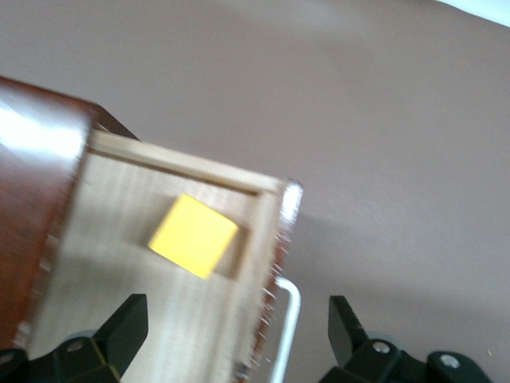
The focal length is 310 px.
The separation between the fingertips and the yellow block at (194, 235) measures 87 millimetres.
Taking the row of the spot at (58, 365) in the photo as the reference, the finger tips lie above it.
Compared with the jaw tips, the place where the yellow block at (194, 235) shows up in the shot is higher.
